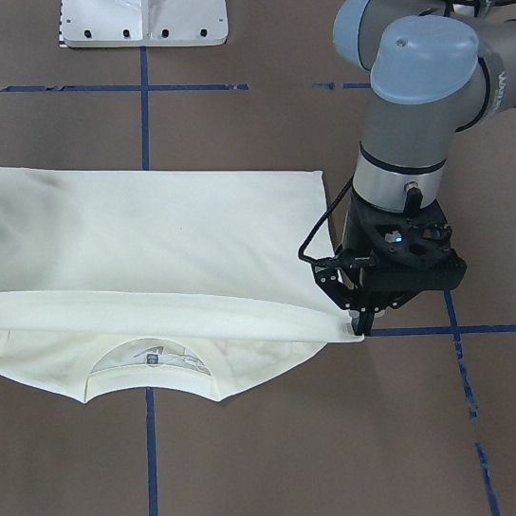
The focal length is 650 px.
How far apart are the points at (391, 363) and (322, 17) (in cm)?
57.9
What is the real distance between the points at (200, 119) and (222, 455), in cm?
48.2
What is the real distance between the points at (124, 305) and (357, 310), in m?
0.26
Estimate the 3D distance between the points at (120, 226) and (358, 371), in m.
0.36
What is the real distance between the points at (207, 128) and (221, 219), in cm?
16.8
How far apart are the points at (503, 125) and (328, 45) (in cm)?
29.8
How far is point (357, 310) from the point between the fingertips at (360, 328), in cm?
3.7
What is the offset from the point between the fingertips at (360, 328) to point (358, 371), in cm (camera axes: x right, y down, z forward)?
2.3, 6.6, 10.3
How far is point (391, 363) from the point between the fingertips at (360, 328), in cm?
14.1
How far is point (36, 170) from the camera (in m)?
0.91
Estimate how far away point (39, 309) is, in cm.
74.2
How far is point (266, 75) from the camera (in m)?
1.02
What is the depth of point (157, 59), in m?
1.02
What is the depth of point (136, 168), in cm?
92.6
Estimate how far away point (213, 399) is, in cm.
80.2
